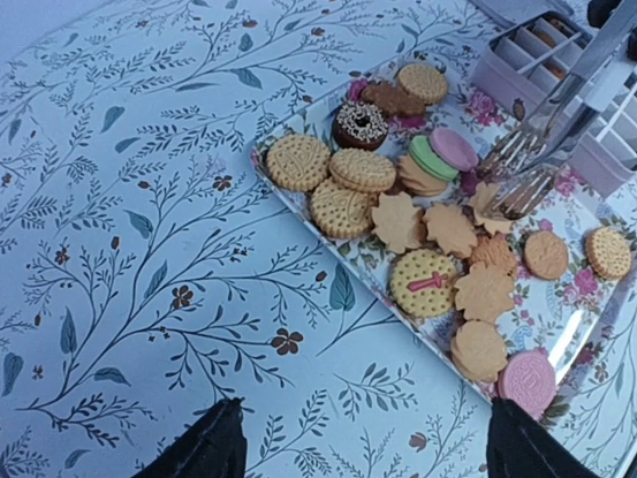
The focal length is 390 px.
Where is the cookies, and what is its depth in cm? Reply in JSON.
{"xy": [438, 263], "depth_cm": 26.4}
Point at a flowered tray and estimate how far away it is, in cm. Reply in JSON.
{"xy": [579, 318], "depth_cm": 27.0}
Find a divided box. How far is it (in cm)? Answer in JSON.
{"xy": [508, 67], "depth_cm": 31.0}
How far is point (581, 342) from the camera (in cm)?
26.1
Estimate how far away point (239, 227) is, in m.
0.265
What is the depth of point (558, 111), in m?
0.212
